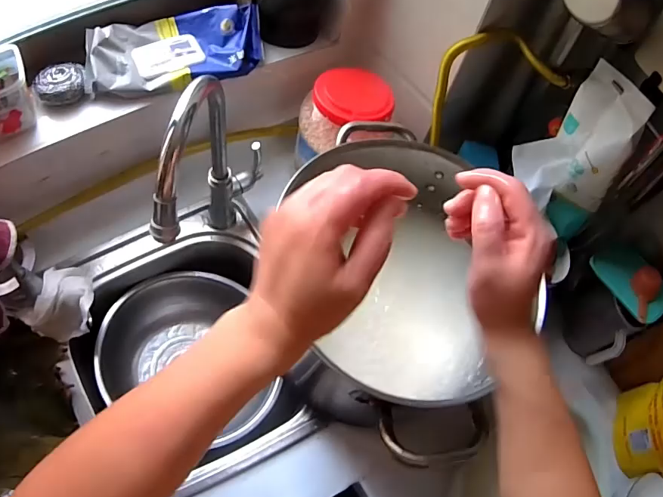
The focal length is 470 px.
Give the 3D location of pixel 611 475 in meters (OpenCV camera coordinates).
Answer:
(0.478, 0.368, 0.595)

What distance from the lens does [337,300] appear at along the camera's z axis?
260mm

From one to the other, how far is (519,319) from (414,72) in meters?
0.498

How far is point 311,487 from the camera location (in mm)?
551

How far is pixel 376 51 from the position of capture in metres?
0.677

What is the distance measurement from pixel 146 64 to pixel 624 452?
973 mm

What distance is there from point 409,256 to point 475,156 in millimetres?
214

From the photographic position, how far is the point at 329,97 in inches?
23.90

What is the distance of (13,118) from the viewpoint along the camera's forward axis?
1.556 feet

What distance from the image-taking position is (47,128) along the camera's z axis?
0.526 m

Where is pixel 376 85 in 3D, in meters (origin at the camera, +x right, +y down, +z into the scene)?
(0.069, -0.226, 0.627)

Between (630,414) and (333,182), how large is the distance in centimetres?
74.1

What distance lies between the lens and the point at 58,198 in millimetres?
571

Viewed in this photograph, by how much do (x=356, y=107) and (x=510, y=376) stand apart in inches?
16.43

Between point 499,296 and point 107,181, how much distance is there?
553 millimetres

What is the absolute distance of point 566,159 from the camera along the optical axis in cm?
55.4

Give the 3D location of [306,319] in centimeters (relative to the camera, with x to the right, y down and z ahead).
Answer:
(-1.4, 4.0, 26.4)

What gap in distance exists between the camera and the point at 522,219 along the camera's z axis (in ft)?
0.948
